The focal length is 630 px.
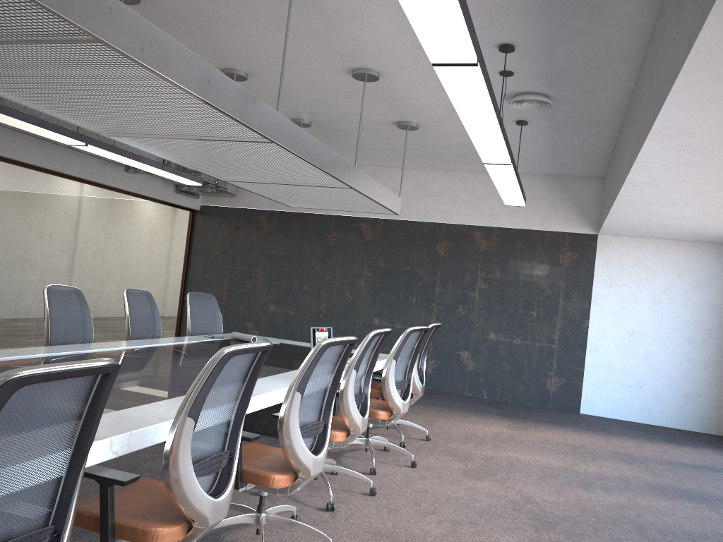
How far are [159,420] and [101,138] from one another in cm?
536

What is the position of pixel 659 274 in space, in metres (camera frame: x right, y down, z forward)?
(4.10, 0.05, 8.60)

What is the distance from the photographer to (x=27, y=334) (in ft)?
25.5

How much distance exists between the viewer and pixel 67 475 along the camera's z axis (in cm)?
174

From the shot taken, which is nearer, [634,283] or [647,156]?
[647,156]

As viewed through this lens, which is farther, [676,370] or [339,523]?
[676,370]

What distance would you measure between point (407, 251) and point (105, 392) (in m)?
8.15

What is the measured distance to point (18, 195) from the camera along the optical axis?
7.43 metres

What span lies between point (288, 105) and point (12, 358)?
4.18 m

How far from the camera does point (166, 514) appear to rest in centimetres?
244

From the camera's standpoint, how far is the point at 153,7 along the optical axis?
4.74m

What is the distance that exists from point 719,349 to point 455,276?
366 centimetres

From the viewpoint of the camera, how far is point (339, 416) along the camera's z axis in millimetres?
6823

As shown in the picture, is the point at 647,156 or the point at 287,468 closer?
the point at 287,468

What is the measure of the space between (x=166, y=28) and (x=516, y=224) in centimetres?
579

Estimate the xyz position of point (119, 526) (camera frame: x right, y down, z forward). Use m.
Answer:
(-0.89, 0.94, 2.30)

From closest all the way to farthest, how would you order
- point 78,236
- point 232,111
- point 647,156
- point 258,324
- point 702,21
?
point 702,21 < point 232,111 < point 647,156 < point 78,236 < point 258,324

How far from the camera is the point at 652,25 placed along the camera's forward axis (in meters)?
4.13

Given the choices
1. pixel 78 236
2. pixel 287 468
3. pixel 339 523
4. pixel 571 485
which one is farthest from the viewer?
pixel 78 236

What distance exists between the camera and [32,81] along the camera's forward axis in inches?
131

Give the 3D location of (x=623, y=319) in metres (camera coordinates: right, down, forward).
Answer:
(3.64, 0.67, 8.72)

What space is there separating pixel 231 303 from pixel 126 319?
15.8 ft

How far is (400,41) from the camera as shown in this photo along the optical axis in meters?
4.87
